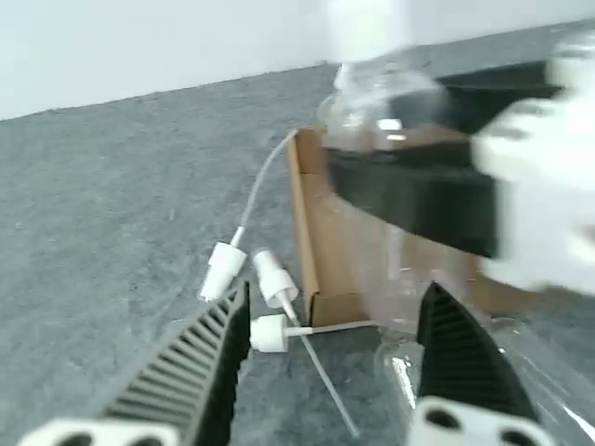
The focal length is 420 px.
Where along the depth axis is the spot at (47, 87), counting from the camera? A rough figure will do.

51 cm

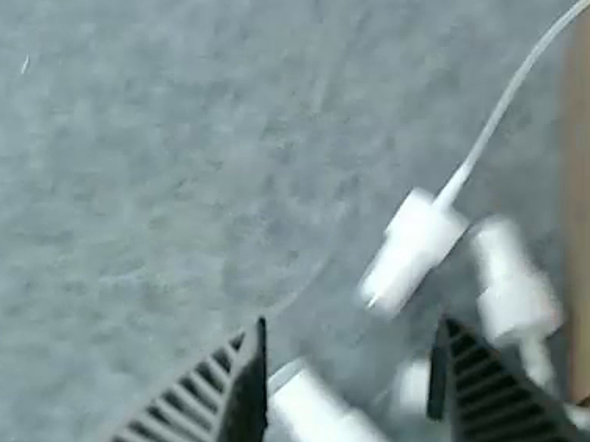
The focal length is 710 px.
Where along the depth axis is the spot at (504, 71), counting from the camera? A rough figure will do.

27 cm

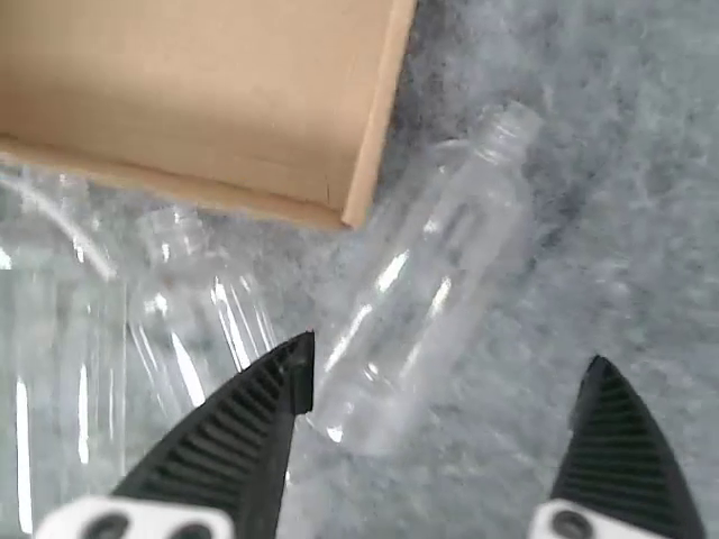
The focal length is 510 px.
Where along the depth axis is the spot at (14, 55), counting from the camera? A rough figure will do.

18 cm

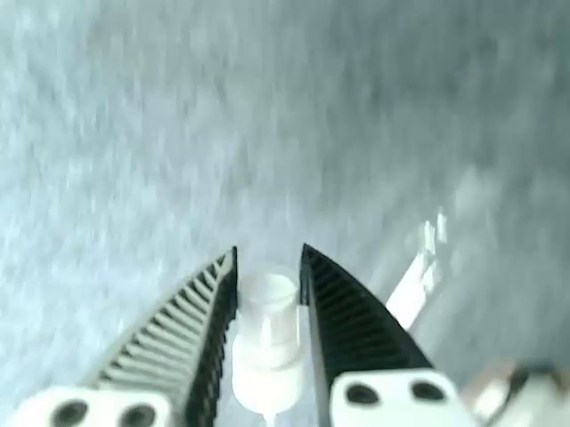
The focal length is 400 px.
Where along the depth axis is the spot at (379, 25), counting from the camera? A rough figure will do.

16 cm

